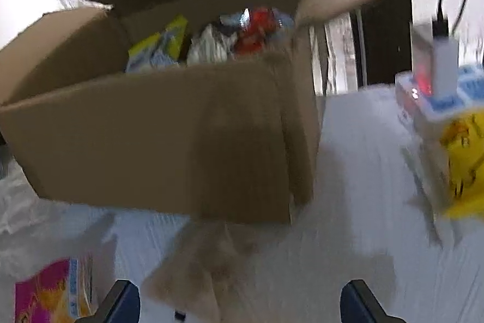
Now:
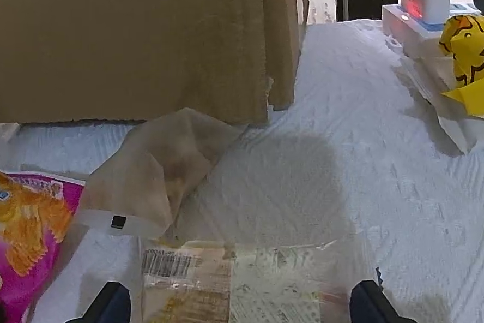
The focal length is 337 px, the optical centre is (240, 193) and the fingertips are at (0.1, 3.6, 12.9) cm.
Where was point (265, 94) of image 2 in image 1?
[288, 205]
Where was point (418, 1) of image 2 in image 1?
[428, 79]
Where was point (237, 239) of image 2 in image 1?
[267, 322]
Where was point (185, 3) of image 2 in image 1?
[218, 137]
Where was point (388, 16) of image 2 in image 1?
[401, 90]
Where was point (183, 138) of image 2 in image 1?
[224, 242]
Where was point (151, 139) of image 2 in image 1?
[199, 248]
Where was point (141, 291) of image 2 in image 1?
out of view
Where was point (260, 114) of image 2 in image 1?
[284, 218]
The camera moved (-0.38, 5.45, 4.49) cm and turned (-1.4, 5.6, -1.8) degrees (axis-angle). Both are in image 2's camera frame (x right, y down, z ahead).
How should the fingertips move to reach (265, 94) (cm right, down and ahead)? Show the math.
In image 1: (288, 205)
Lens distortion: small
Without the rotation = (288, 205) rotated by (1.4, -5.6, 1.8) degrees = (254, 198)
Disparity in y = 198 - 94 = 104 px
Pixels from centre = 198 - 193 = 5 px
Depth = (focal length × move down - pixels from centre × move ahead) / disparity = (337 × 5.45 - 5 × 4.49) / 104 = (1836.65 - 22.45) / 104 = 1814.2 / 104 = 17.4 cm
Right of the camera ≈ 1.4 cm
Down from the camera ≈ -5.3 cm
From the fingertips = (right, down, depth) - fingertips = (1.4, -5.3, 17.4) - (0.1, 3.6, 12.9) = (1.3, -8.9, 4.5) cm
Is that point where the fingertips would close? no
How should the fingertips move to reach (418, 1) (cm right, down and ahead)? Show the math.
In image 1: (428, 79)
Lens distortion: too large to triangulate
Depth by eye ≈ 20.4 cm
Right of the camera ≈ 14.0 cm
Down from the camera ≈ -14.9 cm
From the fingertips = (right, down, depth) - fingertips = (14.0, -14.9, 20.4) - (0.1, 3.6, 12.9) = (13.9, -18.5, 7.5) cm
Is that point where the fingertips would close? no
